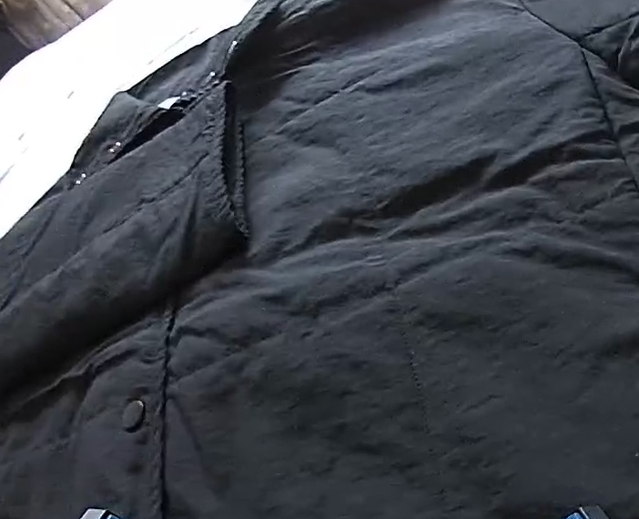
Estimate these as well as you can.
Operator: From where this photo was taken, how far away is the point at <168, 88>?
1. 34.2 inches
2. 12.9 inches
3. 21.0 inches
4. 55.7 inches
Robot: 3. 21.0 inches
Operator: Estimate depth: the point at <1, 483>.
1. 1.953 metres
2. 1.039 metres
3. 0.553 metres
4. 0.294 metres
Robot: 4. 0.294 metres
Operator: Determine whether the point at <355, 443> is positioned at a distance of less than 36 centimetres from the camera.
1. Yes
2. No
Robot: 1. Yes
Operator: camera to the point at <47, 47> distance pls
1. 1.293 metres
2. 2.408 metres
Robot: 1. 1.293 metres
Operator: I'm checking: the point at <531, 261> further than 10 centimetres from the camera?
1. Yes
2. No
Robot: 1. Yes
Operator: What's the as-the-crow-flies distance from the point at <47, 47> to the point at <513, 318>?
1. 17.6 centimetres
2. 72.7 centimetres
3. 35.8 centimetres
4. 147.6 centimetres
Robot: 4. 147.6 centimetres
